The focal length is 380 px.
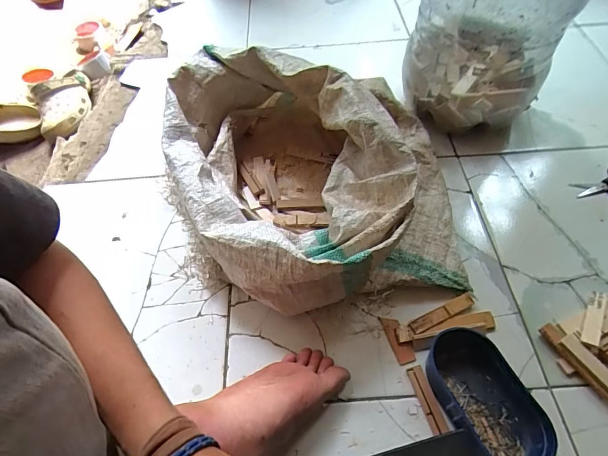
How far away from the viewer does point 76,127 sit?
2.693ft

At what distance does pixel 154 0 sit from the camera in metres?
1.082

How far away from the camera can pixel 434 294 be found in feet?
1.715

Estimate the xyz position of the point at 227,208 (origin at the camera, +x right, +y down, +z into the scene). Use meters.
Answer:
(-0.104, -0.026, 0.518)

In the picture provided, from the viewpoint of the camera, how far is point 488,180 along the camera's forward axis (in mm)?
650

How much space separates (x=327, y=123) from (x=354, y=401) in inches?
15.31

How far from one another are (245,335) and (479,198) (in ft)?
1.425

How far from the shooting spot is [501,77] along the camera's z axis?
25.97 inches

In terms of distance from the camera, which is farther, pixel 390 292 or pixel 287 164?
pixel 287 164

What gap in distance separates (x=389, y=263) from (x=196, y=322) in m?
0.286

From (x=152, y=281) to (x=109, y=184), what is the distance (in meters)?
0.224

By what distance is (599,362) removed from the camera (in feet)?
1.516

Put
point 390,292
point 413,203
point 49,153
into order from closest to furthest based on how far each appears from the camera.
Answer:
point 413,203 → point 390,292 → point 49,153

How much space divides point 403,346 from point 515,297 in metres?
0.178

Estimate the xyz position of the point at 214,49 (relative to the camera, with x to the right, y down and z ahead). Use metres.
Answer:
(-0.149, -0.298, 0.634)

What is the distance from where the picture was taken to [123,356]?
0.271 m

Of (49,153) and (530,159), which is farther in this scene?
(49,153)

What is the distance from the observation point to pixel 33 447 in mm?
152

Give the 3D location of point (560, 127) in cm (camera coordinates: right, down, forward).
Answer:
(48.1, -18.9, 71.2)

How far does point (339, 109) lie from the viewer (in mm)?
540

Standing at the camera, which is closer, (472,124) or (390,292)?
(390,292)

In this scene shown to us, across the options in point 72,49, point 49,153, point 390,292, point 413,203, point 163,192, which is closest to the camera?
point 413,203

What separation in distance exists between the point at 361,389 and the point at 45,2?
4.328ft
